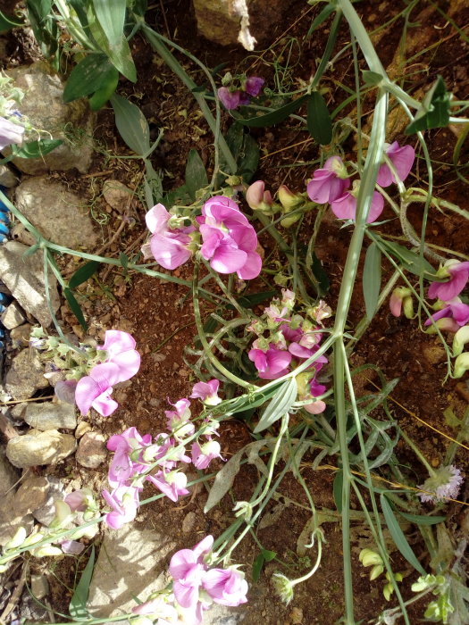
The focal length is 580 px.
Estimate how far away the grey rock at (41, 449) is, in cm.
42.9
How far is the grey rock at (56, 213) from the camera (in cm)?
41.6
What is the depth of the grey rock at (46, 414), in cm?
43.0
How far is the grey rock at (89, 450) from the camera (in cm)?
42.3
